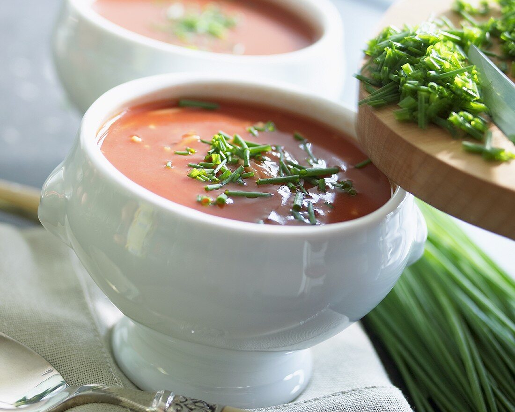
I want to know how far the ceramic bowl handle located at x=54, y=204 is from the camera. [inches] Answer in a sentence.
=> In this image, the depth of the ceramic bowl handle located at x=54, y=204 is roughly 13.9 in.
Can you tell how much farther the camera is from pixel x=201, y=84 than from pixel x=475, y=136 (inches)? Answer in a sentence.
=> Along the optical axis, pixel x=201, y=84 is offset behind pixel x=475, y=136 by 3.1 in.
How far apart, point to point, are pixel x=312, y=184 and the bowl pedestal foot located at x=209, y=369 (inches)? Answer in a sentence.
=> The Euclidean distance from pixel x=312, y=184 to the bowl pedestal foot located at x=209, y=369 measures 3.1 in.
Compute the depth of the bowl pedestal foot in camera coordinates. [inches] Answer in a sentence.
=> The camera is separated from the bowl pedestal foot by 14.4 in.
What depth does the camera see the creamy tomato soup located at x=245, y=161 at (inches)? Answer in a sentence.
=> The distance between the lens and the creamy tomato soup located at x=245, y=161 is 14.2 in.
I'd like the distance from the camera to pixel x=483, y=127. [inches] Answer in a sentence.
=> Pixel x=483, y=127 has a depth from the camera of 13.1 in.
What's the distance from my viewpoint to pixel x=312, y=184 (inches)? Answer in a sentence.
=> Looking through the camera, pixel x=312, y=184 is about 14.3 in away.
